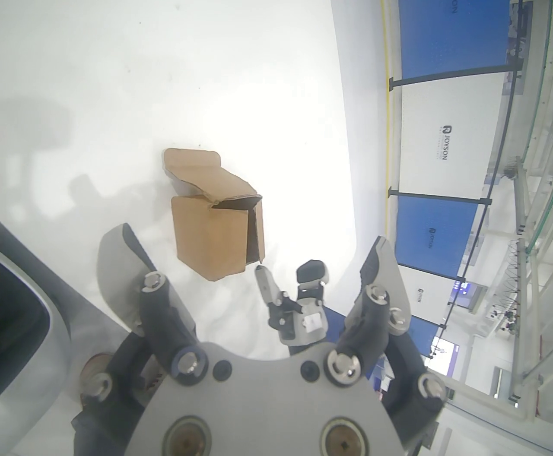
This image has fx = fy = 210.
The physical width of the brown cardboard carton comes out to 105 millimeters.
The distance between the lens and the brown cardboard carton is 210 millimeters.
The true length of the brown cardboard carton, not its pixel size, is 158 millimeters.
